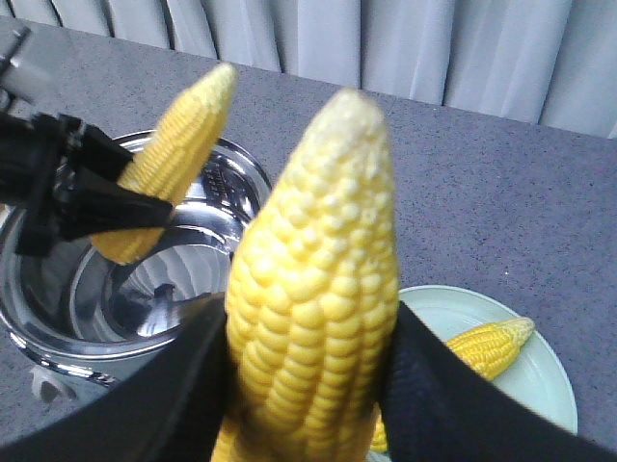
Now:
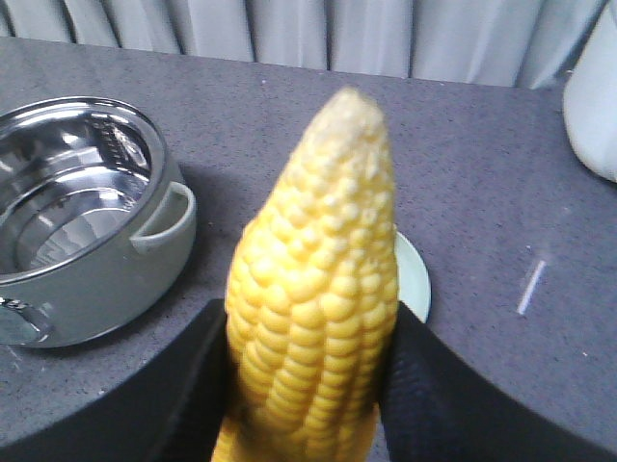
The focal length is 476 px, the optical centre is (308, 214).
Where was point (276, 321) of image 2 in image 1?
moved
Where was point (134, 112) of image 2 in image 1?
[251, 161]
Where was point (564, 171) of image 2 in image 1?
out of view
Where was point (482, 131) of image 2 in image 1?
out of view
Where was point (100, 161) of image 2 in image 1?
[204, 197]
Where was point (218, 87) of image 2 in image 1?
hidden
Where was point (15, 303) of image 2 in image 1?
[104, 377]
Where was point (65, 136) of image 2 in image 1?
hidden
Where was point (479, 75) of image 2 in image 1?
out of view
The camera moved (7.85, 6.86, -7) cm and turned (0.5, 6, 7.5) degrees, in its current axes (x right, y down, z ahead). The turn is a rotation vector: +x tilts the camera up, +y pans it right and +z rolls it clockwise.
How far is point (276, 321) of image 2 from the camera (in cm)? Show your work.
Match in image 1: it moved, so can't triangulate
Depth: about 9.5 cm
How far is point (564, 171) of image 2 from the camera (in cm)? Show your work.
Match in image 1: out of view, so can't triangulate
Depth: about 60.0 cm
